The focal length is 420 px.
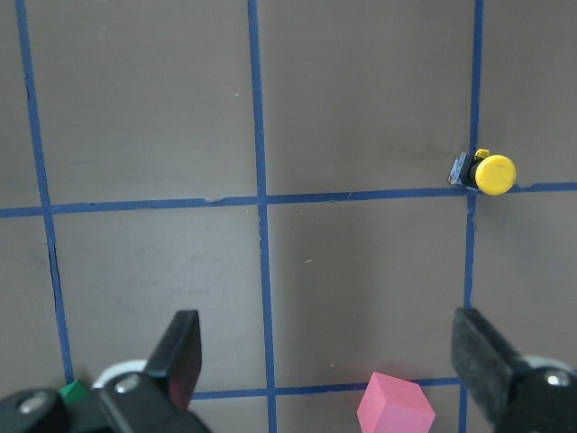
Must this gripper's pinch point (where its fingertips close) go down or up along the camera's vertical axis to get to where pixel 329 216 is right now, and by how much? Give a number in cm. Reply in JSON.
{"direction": "up", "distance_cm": 3.8}

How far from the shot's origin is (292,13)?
43.9cm

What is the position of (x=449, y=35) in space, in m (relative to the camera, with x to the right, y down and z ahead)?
(0.164, -0.192, 0.449)

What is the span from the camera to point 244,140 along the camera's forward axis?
459 millimetres

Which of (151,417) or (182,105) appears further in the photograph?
(182,105)

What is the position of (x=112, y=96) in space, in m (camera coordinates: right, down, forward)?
(-0.194, -0.125, 0.446)

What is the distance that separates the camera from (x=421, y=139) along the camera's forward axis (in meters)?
0.467

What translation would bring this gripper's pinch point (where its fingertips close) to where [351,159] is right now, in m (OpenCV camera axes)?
(0.050, -0.101, 0.308)

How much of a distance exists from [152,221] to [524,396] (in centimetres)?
43.4

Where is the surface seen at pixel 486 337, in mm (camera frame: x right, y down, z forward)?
(54, 35, 119)

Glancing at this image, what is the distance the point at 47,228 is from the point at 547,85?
575 mm

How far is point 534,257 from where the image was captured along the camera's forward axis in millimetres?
496

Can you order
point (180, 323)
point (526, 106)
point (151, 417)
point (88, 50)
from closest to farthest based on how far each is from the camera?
point (151, 417), point (180, 323), point (88, 50), point (526, 106)

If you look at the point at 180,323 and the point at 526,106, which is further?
the point at 526,106

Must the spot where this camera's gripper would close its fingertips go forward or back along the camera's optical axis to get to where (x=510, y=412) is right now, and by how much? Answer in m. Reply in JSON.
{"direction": "back", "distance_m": 0.081}

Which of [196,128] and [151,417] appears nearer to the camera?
[151,417]

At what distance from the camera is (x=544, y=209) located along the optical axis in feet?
1.598

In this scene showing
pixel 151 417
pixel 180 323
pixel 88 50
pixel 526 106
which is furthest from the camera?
pixel 526 106

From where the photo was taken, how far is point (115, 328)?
490 millimetres

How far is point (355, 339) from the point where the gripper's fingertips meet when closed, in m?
0.368

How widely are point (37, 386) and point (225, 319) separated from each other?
23.9 cm

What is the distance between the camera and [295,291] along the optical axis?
1.611ft

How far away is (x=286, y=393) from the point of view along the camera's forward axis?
51.3cm

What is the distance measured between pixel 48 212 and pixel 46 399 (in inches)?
17.00

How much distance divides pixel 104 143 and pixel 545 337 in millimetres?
564

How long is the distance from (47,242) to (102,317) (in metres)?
0.104

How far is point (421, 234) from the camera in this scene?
48.5 centimetres
